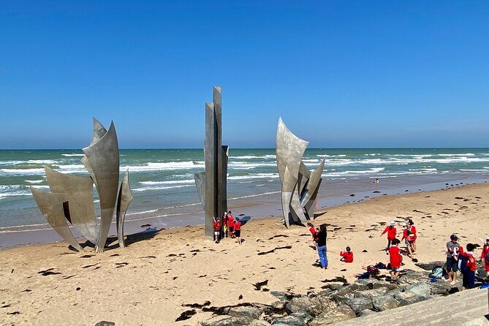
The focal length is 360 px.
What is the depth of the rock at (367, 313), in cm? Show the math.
Opposite edges: (358, 315), (373, 310)
Physical size ≈ 26.6 cm
Apparent size = √((373 − 358)² + (315 − 310)²) = 16 px
Distance from the camera = focal length × physical size ÷ apparent size = 360 × 26.6 ÷ 16 = 598.5 cm
